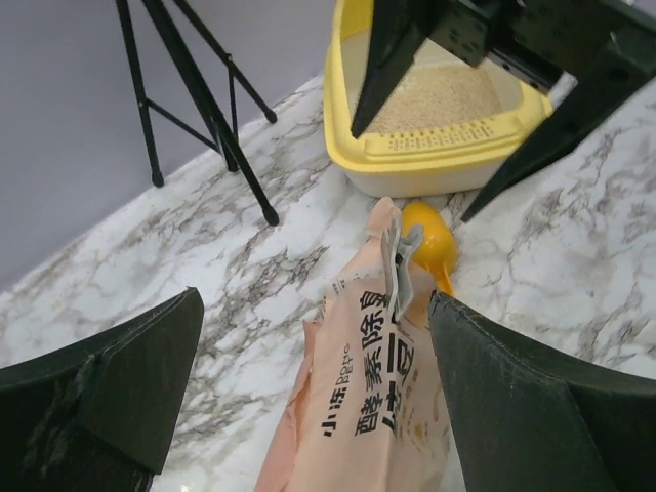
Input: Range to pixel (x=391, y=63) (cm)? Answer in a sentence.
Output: Relative to the camera, pixel (x=391, y=63) sits at a depth of 22.9 cm.
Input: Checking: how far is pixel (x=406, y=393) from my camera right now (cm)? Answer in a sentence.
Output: Pixel (x=406, y=393) lies at roughly 24.5 cm from the camera.
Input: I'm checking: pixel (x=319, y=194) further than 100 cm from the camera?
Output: no
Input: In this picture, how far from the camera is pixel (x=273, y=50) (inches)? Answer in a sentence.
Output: Looking through the camera, pixel (x=273, y=50) is about 27.3 in away.
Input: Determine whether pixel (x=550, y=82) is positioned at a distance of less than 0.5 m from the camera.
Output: yes
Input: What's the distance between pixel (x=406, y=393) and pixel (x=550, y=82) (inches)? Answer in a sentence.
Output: Going straight from pixel (x=406, y=393) to pixel (x=550, y=82) covers 7.8 in.
